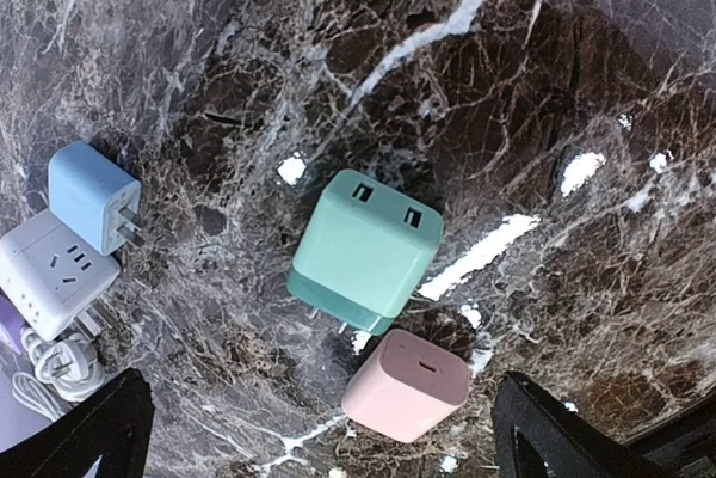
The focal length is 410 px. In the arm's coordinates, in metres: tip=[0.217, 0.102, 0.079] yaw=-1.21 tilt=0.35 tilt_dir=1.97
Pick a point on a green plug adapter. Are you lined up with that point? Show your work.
Green plug adapter: pixel (366, 250)
Going straight down, the gripper lands at: (370, 295)
Offset right in the picture: about -0.002 m
Offset up in the picture: about 0.017 m
Picture right, in the arm's axes = (cos(yaw), sin(yaw)) = (cos(-1.21), sin(-1.21)) = (0.353, -0.936)
Picture up, in the arm's axes = (-sin(yaw), cos(yaw)) = (0.936, 0.353)
Move = offset right * picture right + offset up * picture up = -0.002 * (0.353, -0.936) + 0.017 * (0.936, 0.353) = (0.015, 0.008) m
New position = tip + move = (0.217, 0.102) + (0.015, 0.008) = (0.232, 0.110) m
Distance to move = sqrt(0.015^2 + 0.008^2) = 0.017 m
Lined up (within 0.02 m)? 0.017 < 0.02, so yes
